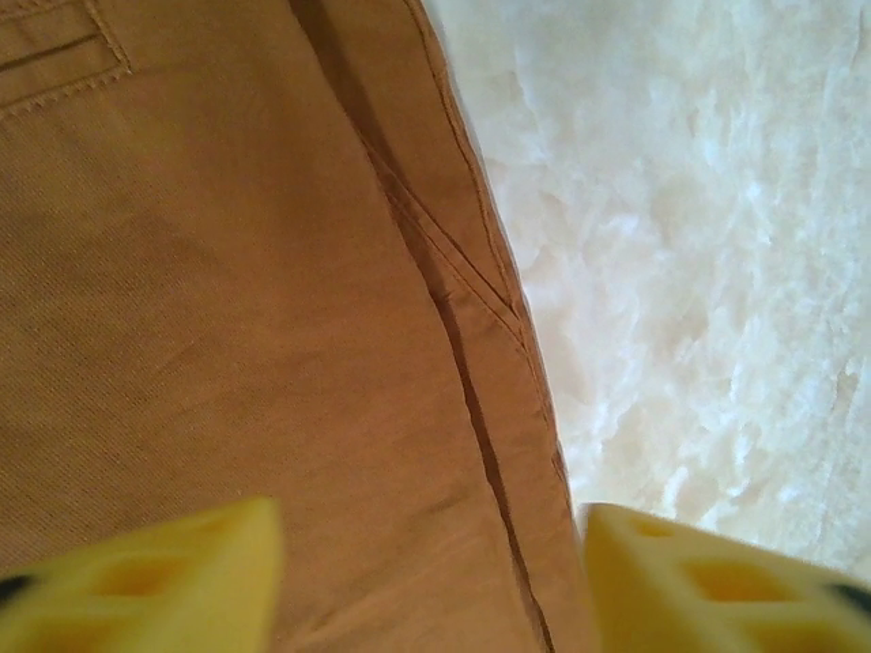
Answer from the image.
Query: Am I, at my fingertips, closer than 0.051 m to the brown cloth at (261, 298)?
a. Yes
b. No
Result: b. No
